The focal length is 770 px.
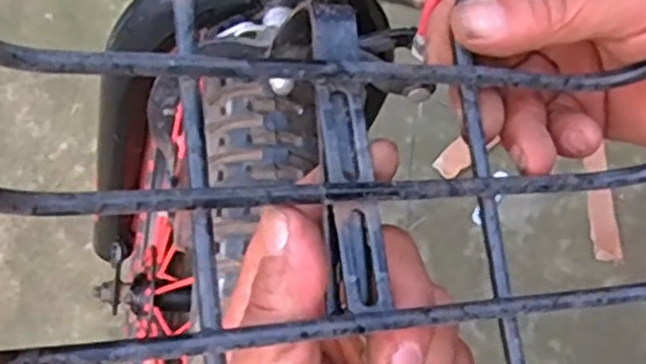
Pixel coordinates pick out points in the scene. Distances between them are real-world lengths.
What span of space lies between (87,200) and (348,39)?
0.326ft

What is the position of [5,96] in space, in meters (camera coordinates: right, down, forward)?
(-0.377, -0.101, 0.907)

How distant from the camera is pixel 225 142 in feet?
1.026

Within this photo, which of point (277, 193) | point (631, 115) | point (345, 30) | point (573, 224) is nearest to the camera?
point (277, 193)

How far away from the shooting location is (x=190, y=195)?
20.0cm

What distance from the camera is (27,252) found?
31.94 inches

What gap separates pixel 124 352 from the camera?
18.2 cm

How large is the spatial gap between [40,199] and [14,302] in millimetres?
668

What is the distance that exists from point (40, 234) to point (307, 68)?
668mm

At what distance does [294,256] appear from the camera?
214mm

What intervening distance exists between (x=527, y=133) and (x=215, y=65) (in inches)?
4.43

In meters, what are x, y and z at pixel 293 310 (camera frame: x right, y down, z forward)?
(-0.008, 0.035, 0.211)

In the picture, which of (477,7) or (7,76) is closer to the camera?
(477,7)

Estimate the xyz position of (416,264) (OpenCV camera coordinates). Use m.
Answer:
(0.030, 0.026, 0.245)

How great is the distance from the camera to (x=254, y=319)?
8.36 inches

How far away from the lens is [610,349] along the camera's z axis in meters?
0.728

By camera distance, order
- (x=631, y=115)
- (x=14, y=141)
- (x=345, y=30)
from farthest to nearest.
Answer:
(x=14, y=141) > (x=631, y=115) > (x=345, y=30)

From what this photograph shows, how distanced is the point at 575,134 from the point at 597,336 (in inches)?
20.39

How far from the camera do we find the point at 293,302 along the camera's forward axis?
21.1 centimetres

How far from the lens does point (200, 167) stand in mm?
209

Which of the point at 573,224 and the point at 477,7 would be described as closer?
the point at 477,7

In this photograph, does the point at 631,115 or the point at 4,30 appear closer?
the point at 631,115

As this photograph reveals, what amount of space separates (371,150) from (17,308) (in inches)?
25.81
